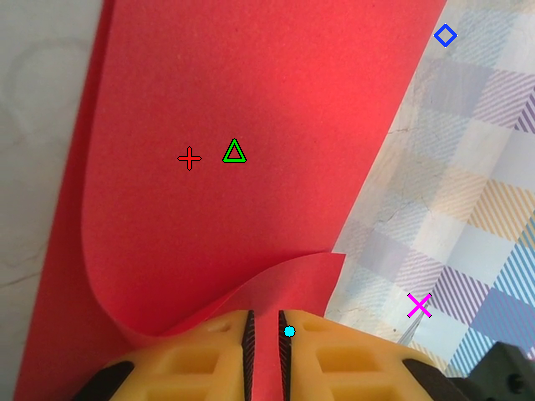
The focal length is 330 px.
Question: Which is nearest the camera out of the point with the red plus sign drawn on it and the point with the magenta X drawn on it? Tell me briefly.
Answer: The nearer one is the point with the red plus sign drawn on it.

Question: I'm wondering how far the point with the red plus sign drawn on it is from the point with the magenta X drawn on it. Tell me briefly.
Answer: My estimate is 558 mm.

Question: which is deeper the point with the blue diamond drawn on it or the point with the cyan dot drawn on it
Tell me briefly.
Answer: the point with the blue diamond drawn on it

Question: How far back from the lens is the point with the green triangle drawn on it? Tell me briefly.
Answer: The point with the green triangle drawn on it sits about 67 mm away.

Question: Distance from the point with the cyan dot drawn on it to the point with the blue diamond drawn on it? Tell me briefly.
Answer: Roughly 126 mm.

